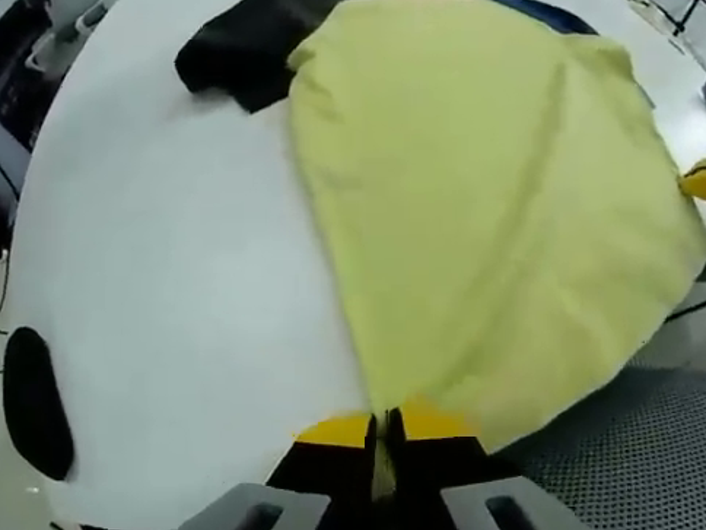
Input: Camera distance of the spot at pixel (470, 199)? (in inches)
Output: The camera is 5.7 inches from the spot at pixel (470, 199).
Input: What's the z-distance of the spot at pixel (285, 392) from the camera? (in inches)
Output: Approximately 4.9 inches.
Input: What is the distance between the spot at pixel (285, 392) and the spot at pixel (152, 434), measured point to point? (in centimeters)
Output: About 8.1 centimeters, straight-line.
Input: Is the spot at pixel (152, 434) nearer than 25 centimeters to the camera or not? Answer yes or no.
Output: yes
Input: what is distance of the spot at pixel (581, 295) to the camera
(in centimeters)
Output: Looks like 13.2 centimeters.
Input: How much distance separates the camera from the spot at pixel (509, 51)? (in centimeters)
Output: About 19.3 centimeters.
